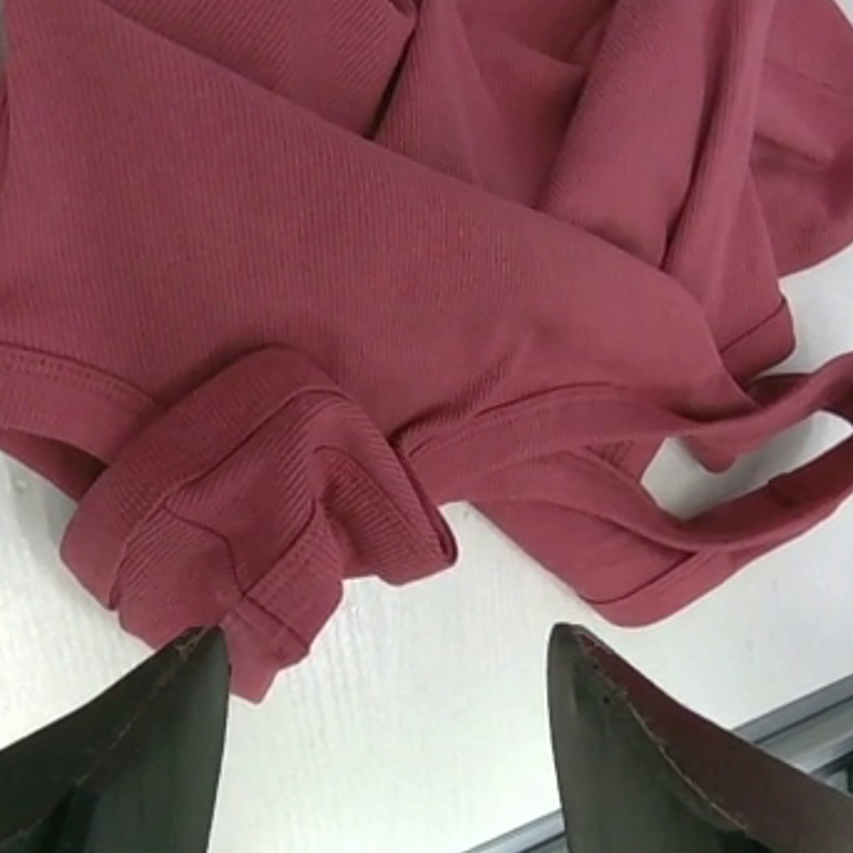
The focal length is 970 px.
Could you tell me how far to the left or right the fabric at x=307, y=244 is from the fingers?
Left 2.0 centimetres.
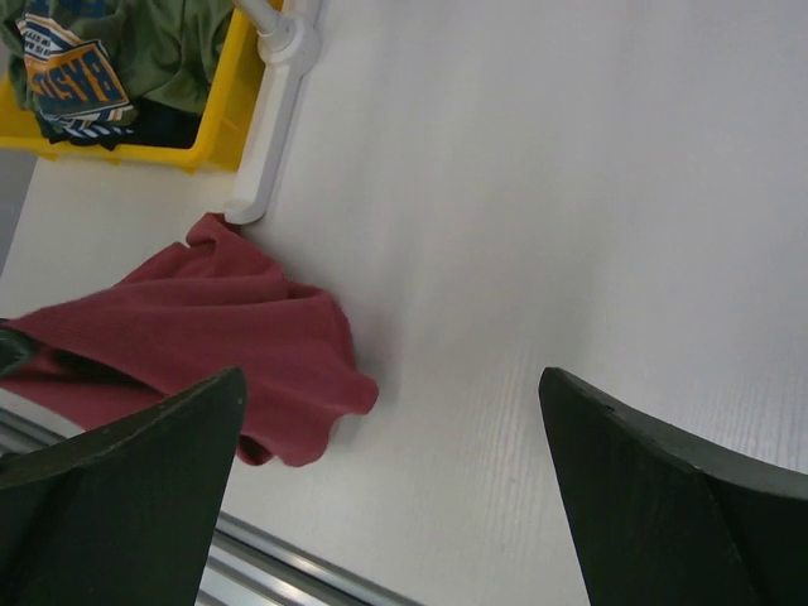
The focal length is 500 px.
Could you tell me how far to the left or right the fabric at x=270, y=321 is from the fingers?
Left 8.5 centimetres.
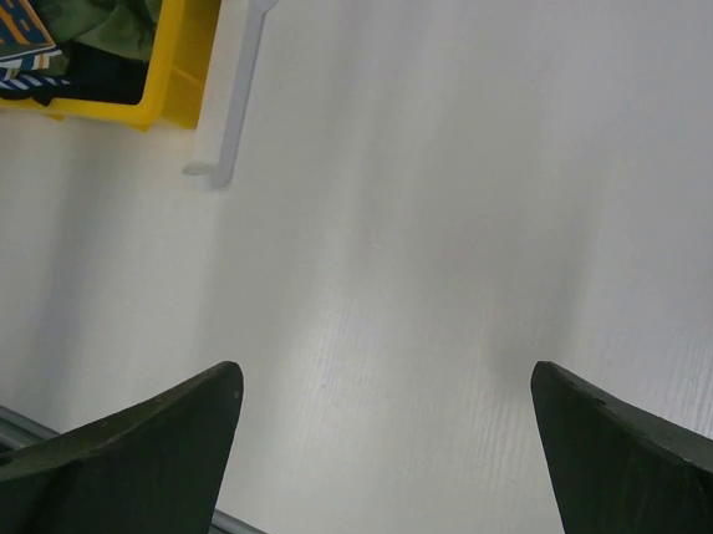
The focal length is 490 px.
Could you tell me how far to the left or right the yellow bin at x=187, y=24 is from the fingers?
Left 16.5 centimetres.
